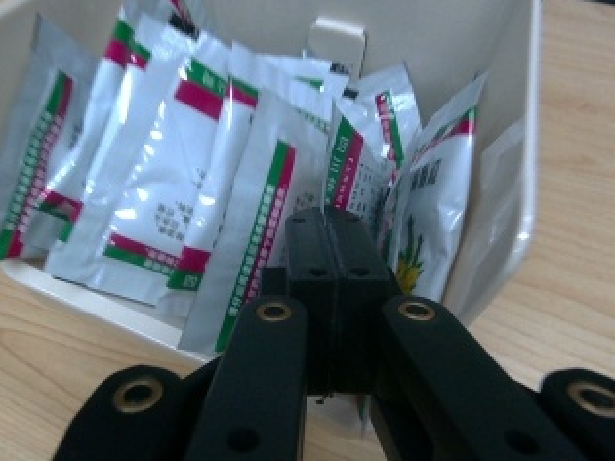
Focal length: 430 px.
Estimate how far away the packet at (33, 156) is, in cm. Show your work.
Actual span: about 6.6 cm
Edges: (0, 259), (72, 40)
Span in the image = sqrt((72 - 0)^2 + (259 - 40)^2) = 231 px
Depth = focal length * actual span / span in the image = 430 * 6.6 / 231 = 12.3 cm
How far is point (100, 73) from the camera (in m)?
0.128
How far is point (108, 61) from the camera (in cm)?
12.8
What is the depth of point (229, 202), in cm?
12.2
